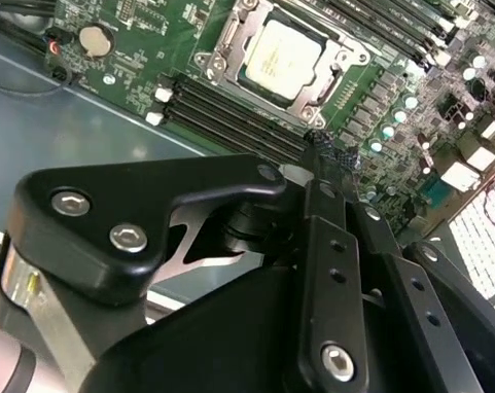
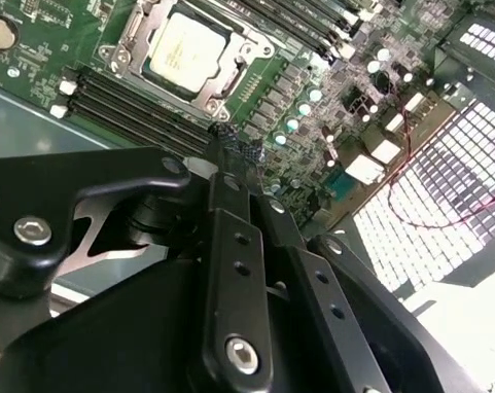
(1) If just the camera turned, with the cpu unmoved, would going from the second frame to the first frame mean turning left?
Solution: yes
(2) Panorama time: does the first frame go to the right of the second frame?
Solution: no
